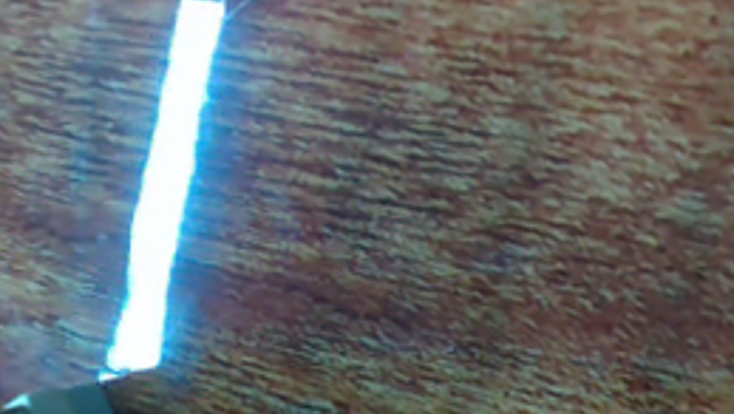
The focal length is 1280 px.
(1) Under 100mm from the camera, point [483, 49]?
Solution: No.
(2) Give the depth of point [148, 38] relative to the camera. Use millimeters.
Solution: 332mm.
(3) What's the depth to point [511, 208], in millimeters?
Solution: 287mm.
(4) Camera distance of point [296, 350], in millimeters?
Solution: 314mm.
(5) What distance separates point [307, 168] from the camera, in millimeters?
Solution: 311mm.
(6) Checking: how far is point [511, 208] from point [296, 350], in millimeters?
Solution: 66mm.
(7) In this picture, how far from the camera is point [721, 324], in millimeters?
Solution: 267mm.
